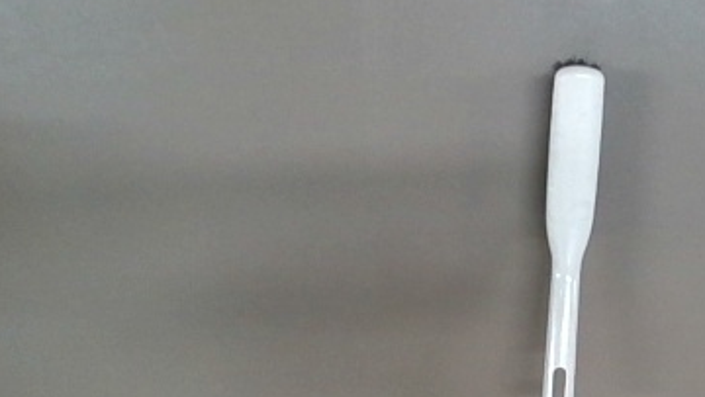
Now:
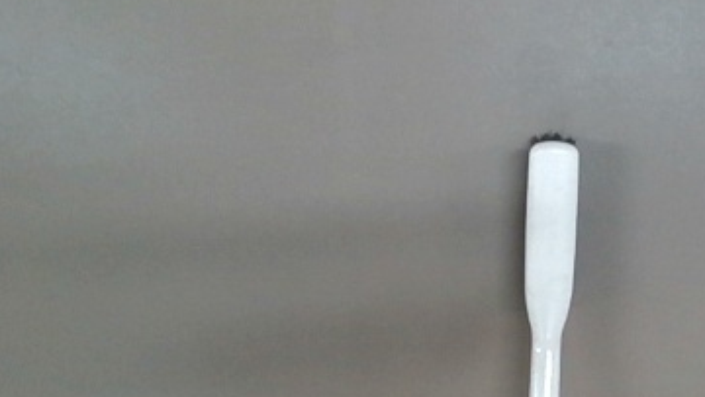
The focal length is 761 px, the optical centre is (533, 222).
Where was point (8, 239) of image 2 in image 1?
[27, 156]
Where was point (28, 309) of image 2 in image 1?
[48, 227]
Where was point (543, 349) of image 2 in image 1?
[563, 275]
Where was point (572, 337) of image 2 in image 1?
[592, 263]
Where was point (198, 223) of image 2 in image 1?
[218, 143]
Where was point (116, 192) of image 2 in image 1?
[135, 110]
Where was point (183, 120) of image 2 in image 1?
[202, 37]
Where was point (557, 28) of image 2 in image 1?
out of view
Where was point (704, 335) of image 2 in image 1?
out of view
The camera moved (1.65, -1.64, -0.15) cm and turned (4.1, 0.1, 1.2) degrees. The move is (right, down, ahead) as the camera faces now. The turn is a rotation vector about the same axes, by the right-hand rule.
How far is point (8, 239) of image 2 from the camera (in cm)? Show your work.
Match in image 1: (27, 156)
Lens distortion: small
Without the rotation = (27, 156) rotated by (-4.1, -0.1, -1.2) degrees = (26, 221)
Parallax in x = 26 − 8 = 18 px
Pixels from centre = 26 − 533 = -507 px
Depth = (focal length × move right − pixels from centre × move ahead) / parallax = (761 × 1.65 − (-507) × (-0.15)) / 18 = (1255.65 − 76.05) / 18 = 1179.6 / 18 = 65.5 cm
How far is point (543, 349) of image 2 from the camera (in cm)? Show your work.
Match in image 1: (563, 275)
Lens distortion: small
Without the rotation = (563, 275) rotated by (-4.1, -0.1, -1.2) degrees = (564, 329)
Parallax in x = 564 − 543 = 21 px
Pixels from centre = 564 − 533 = 31 px
Depth = (focal length × move right − pixels from centre × move ahead) / parallax = (761 × 1.65 − 31 × (-0.15)) / 21 = (1255.65 − (-4.65)) / 21 = 1260.3 / 21 = 60.0 cm
